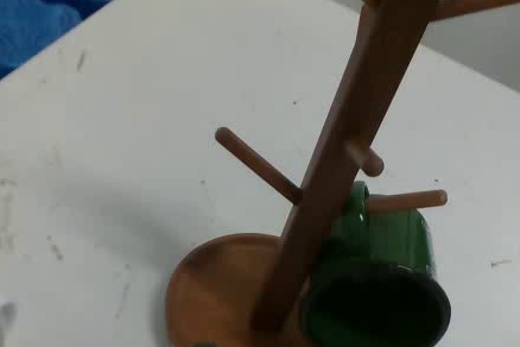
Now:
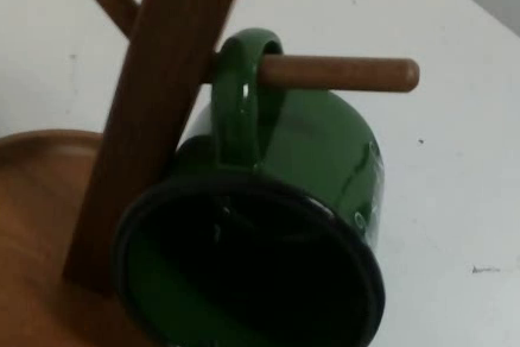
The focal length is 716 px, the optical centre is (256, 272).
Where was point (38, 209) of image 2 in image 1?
[223, 289]
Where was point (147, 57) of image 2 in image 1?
[308, 212]
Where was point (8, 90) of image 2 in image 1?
[175, 215]
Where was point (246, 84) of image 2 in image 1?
[360, 214]
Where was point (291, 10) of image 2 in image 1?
[326, 106]
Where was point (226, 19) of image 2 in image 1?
[350, 188]
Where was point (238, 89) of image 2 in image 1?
[358, 217]
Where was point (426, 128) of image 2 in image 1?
[438, 171]
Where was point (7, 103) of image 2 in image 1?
[178, 224]
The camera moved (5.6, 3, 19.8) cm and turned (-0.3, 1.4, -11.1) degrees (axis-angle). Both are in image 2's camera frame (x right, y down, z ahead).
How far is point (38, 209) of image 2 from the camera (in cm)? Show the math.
Match in image 1: (223, 289)
Lens distortion: small
With the camera's turn undone = (223, 289) rotated by (0.3, -1.4, 11.1) degrees = (203, 277)
Disparity in x = 203 - 38 = 165 px
Pixels from centre = 203 - 256 = -53 px
Depth = (focal length * move right - pixels from centre * move ahead) / disparity = (716 * 5.6 - (-53) * 19.8) / 165 = (4009.6 - (-1049.4)) / 165 = 5059 / 165 = 30.7 cm
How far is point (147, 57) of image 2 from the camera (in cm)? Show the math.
Match in image 1: (308, 212)
Lens distortion: small
With the camera's turn undone = (308, 212) rotated by (0.3, -1.4, 11.1) degrees = (301, 218)
Disparity in y = 218 - 57 = 161 px
Pixels from centre = 218 - 272 = -54 px
Depth = (focal length * move down - pixels from centre * move ahead) / disparity = (716 * 3 - (-54) * 19.8) / 161 = (2148 - (-1069.2)) / 161 = 3217.2 / 161 = 20.0 cm
